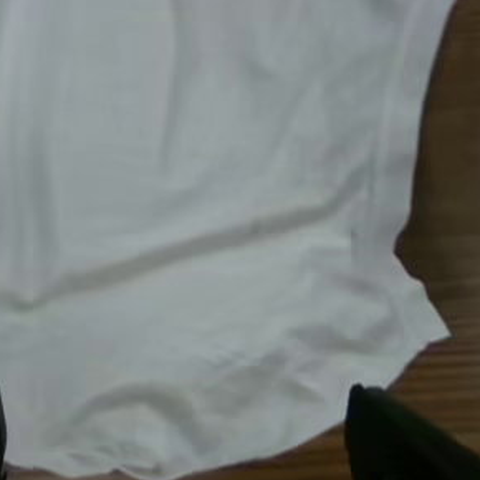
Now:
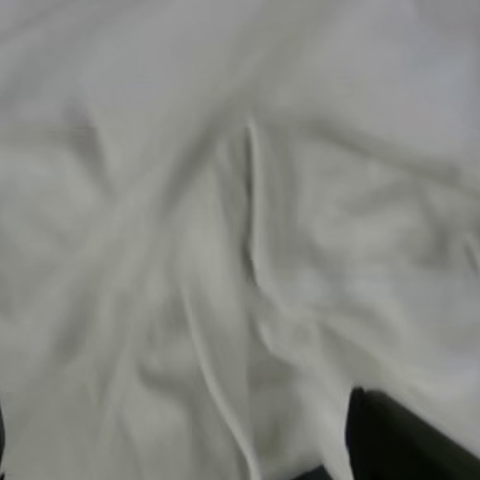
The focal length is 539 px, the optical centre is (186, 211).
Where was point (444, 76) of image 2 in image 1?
out of view
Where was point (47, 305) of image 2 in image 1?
out of view
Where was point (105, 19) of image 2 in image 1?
out of view
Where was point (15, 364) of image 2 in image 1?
out of view
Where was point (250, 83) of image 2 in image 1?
out of view
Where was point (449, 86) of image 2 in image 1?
out of view
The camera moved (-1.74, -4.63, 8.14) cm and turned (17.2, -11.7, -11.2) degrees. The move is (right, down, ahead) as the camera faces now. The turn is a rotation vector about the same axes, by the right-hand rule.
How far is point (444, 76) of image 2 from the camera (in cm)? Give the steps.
Same point in image 1: out of view, so can't triangulate
Depth ≈ 19.0 cm
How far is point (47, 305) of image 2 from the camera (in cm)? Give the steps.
Same point in image 1: out of view, so can't triangulate
Depth ≈ 25.8 cm
